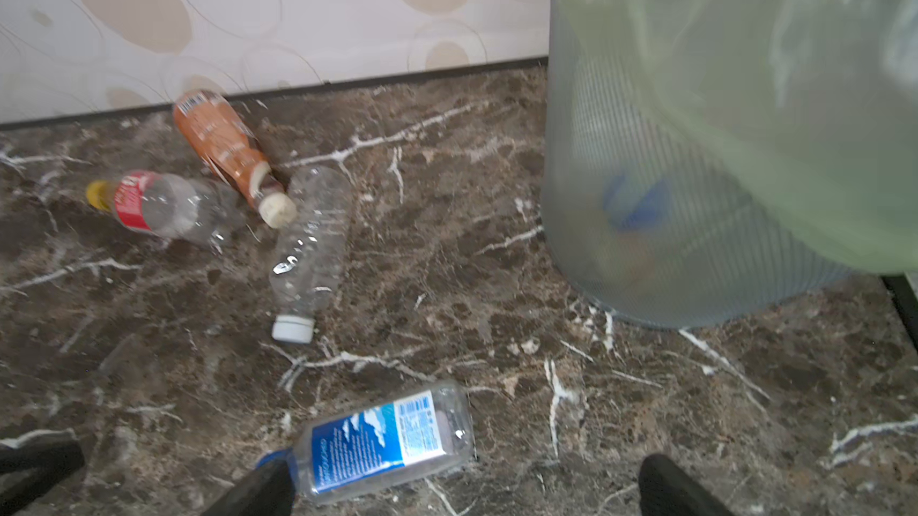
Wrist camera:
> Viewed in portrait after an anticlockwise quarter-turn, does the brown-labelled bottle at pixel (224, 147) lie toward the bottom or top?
bottom
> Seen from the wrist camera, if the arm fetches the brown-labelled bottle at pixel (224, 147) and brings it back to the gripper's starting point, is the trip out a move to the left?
yes
